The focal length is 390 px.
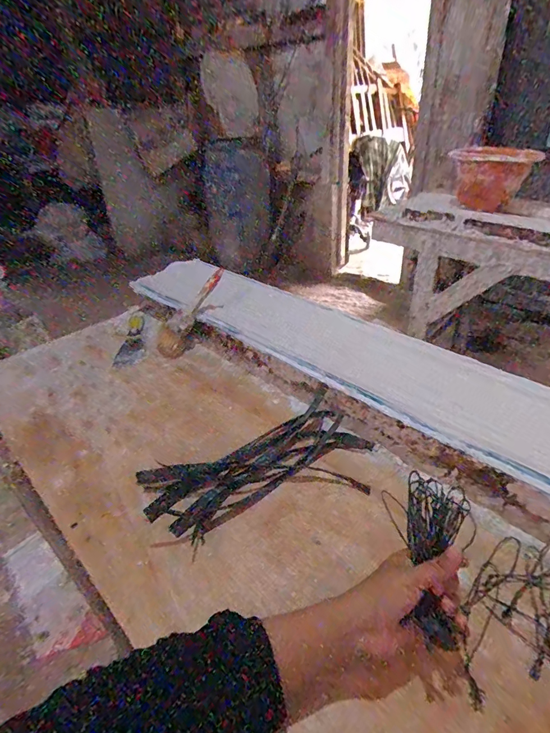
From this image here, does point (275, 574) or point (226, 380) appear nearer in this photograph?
point (275, 574)

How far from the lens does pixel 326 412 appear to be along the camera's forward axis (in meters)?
0.593

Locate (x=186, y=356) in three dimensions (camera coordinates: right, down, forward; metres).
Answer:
(-0.170, -0.019, 0.750)

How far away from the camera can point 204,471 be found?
0.523 meters

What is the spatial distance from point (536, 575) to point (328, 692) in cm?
24.7

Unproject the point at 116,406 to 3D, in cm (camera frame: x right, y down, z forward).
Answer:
(-25.9, 6.6, 64.2)

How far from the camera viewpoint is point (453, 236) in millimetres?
1286

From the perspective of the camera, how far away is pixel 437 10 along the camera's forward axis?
179.3 cm

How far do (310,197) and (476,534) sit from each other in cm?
255.0

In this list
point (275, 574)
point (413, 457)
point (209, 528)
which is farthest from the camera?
point (413, 457)

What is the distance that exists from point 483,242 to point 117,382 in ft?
3.823

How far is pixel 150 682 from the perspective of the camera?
318 mm

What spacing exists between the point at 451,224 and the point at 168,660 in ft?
4.457

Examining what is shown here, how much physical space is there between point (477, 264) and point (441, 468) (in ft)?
3.321

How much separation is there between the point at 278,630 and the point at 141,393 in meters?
0.454

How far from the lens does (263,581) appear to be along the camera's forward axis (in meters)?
0.411

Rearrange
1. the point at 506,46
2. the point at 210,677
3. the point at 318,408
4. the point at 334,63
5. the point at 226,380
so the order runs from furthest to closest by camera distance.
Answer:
the point at 334,63, the point at 506,46, the point at 226,380, the point at 318,408, the point at 210,677

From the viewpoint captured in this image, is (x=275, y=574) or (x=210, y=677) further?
(x=275, y=574)

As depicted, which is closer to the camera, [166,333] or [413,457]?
[413,457]

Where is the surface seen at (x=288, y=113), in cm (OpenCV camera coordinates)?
(8.5, -155.5, 241.4)

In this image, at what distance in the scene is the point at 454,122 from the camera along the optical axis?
6.360 feet

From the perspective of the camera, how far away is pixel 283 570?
424mm

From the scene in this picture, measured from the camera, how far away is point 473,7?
5.359 ft
